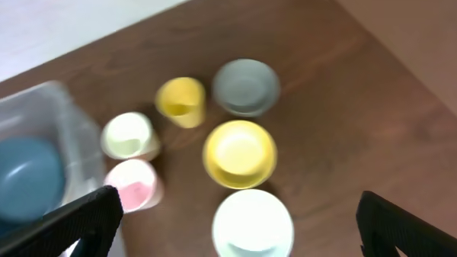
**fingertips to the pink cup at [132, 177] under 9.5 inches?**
No

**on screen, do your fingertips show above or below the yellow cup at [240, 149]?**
Below

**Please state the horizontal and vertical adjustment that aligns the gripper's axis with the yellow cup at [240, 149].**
Right: 0.3 inches, down: 6.9 inches

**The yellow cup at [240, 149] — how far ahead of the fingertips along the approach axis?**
About 13.0 inches

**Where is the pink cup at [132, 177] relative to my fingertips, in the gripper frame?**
Left: 7.0 inches, down: 7.6 inches, forward: 10.5 inches

